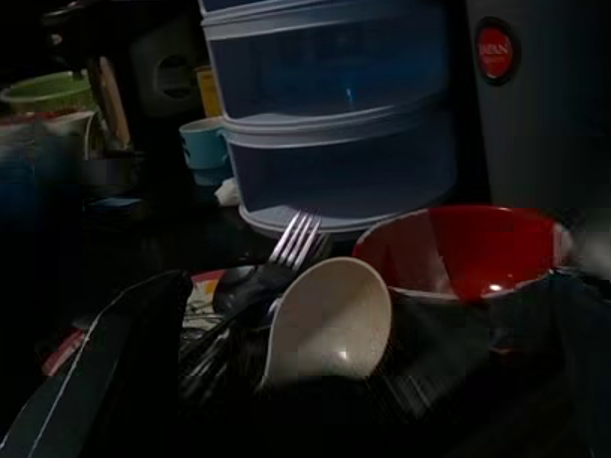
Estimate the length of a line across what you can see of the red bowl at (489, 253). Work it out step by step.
Real size ~ 12.4 cm
Opposite edges: (354, 253), (566, 253)
Apparent size = 566 - 354 = 212 px
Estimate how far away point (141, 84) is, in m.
0.877
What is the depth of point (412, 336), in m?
0.318
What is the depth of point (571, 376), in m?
0.102
